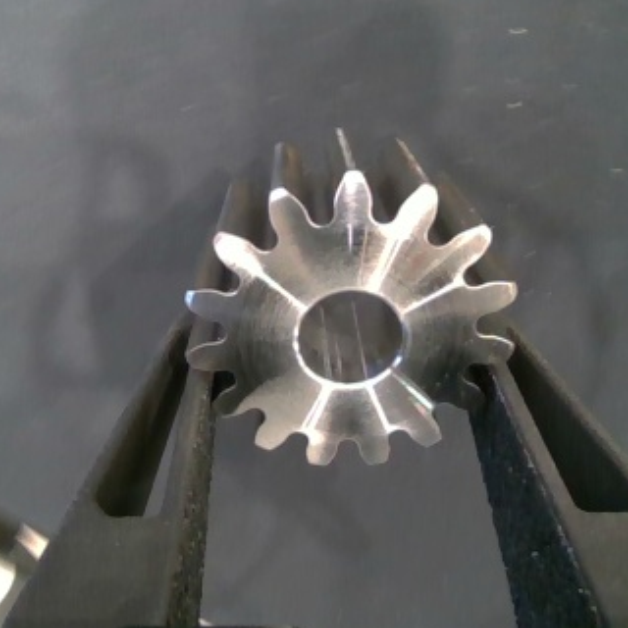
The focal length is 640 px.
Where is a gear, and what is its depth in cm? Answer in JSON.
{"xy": [358, 261], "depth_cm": 8.9}
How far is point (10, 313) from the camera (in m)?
0.171
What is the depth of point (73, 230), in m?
0.159
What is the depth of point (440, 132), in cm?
14.5
